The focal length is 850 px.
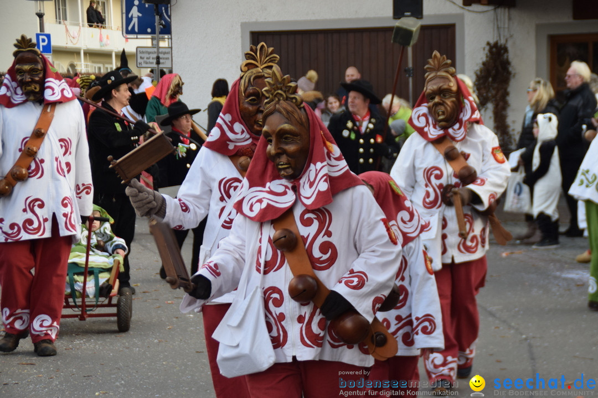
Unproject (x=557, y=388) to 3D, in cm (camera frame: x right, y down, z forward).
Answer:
(162, 119, 534)

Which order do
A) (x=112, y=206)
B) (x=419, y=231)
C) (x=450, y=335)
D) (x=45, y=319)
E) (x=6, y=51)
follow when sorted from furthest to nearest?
(x=6, y=51), (x=112, y=206), (x=45, y=319), (x=450, y=335), (x=419, y=231)

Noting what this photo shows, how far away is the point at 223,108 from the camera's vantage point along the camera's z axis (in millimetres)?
4168

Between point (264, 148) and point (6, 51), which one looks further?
point (6, 51)

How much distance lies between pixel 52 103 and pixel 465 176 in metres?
2.92

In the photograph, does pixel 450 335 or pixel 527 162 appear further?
pixel 527 162

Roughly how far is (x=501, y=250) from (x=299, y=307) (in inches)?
305

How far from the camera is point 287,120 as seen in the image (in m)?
3.18

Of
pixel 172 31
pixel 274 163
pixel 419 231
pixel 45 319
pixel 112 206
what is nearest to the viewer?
pixel 274 163

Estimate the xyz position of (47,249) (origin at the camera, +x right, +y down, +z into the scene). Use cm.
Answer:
(-180, 36, 610)

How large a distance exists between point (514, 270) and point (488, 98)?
6011mm

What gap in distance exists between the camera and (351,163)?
338 inches

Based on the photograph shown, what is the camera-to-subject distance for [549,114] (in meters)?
10.5

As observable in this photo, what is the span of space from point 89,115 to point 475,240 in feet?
13.4

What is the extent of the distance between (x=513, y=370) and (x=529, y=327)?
1.26 m

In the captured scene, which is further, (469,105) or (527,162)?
(527,162)

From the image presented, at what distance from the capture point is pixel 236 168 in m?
4.15

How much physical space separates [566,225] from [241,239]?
31.2 feet

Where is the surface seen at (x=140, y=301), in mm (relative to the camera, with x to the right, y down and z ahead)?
(-1505, 978, 8109)

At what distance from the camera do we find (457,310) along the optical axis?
5367mm

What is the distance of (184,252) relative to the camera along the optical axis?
10.4m

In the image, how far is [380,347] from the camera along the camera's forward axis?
318 cm

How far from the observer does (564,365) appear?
585cm
